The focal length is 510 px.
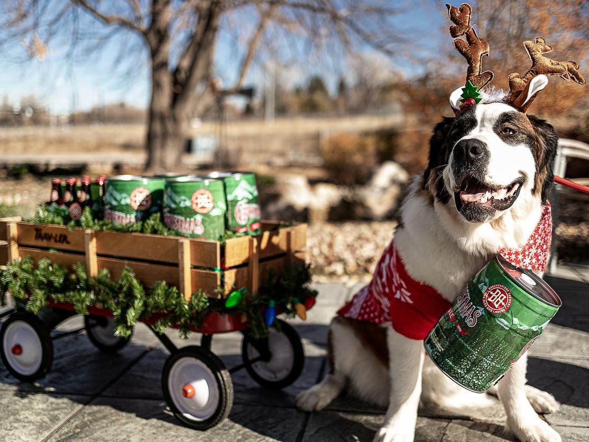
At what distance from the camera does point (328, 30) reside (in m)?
11.7

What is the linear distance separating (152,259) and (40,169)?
44.3 ft

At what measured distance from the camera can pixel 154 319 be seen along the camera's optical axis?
2.93m

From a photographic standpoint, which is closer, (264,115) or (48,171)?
(48,171)

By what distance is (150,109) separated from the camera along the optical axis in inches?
489

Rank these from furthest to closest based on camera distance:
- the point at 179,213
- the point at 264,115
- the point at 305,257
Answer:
the point at 264,115 > the point at 305,257 > the point at 179,213

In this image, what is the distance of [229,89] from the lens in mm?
14315

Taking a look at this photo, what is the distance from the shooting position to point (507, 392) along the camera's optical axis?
2.69 m

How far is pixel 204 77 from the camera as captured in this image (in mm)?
13124

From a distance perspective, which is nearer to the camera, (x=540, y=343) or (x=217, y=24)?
(x=540, y=343)

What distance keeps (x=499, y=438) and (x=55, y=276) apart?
2690 millimetres

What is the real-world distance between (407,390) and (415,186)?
104 centimetres

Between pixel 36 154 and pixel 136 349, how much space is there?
92.1ft

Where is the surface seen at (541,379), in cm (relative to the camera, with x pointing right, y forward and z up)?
(162, 342, -104)

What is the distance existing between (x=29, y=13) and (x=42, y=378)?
26.9ft

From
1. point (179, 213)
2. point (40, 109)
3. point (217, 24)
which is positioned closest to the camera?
point (179, 213)

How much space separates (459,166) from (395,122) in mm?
25885

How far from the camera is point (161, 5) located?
10147 millimetres

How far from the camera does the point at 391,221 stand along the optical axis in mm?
9769

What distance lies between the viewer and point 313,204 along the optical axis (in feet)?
34.3

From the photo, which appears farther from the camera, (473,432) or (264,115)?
(264,115)

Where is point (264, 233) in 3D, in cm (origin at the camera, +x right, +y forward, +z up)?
(-18, 302, -7)

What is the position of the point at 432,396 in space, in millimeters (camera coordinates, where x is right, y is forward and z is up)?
(786, 2946, -1000)
